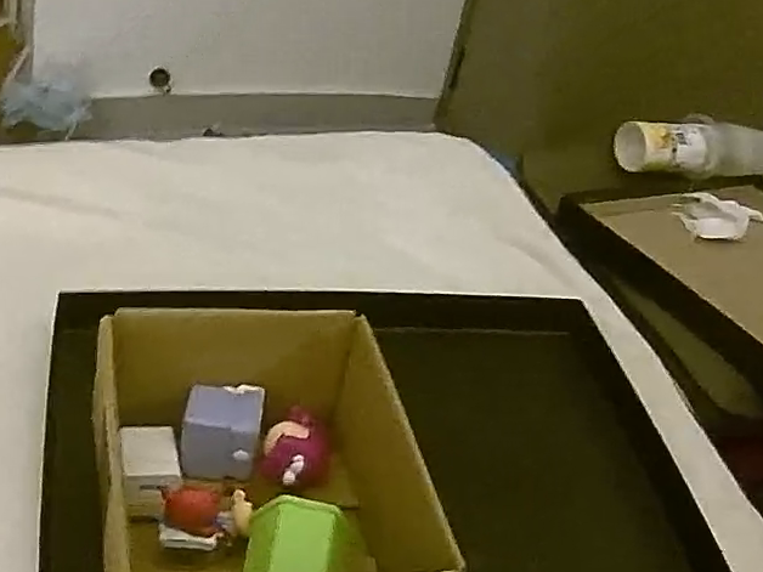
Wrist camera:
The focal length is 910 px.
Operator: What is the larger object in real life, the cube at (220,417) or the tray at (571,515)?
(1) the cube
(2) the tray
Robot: 2
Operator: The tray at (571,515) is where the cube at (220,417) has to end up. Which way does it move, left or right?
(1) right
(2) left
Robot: 1
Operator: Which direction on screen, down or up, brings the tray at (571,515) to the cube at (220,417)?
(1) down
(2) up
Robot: 2
